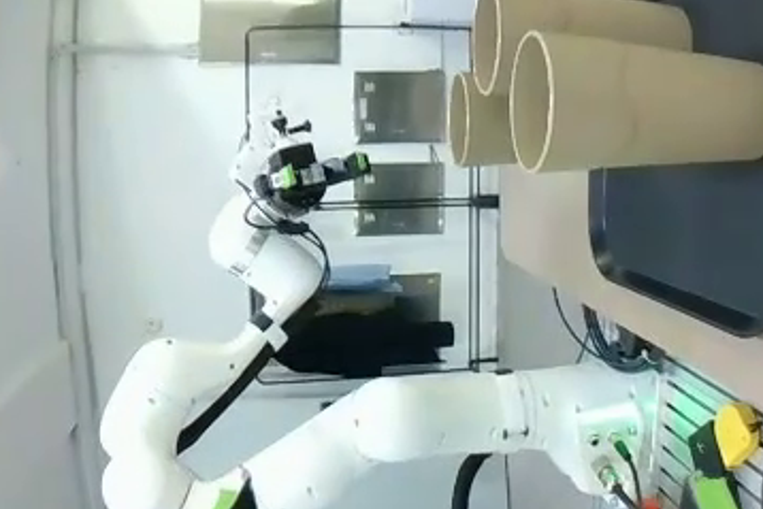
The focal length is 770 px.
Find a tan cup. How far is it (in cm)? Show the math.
Position in the image: (599, 103)
Edge pixels: (643, 47), (643, 165)
Span in pixels = 165 - 47 = 118 px
Physical span ≈ 7.1 cm
Distance from the camera = focal length × physical span / span in pixels = 770 × 7.1 / 118 = 46.3 cm
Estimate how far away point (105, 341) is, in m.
4.09
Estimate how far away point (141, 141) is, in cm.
401.0
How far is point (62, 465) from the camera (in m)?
3.74
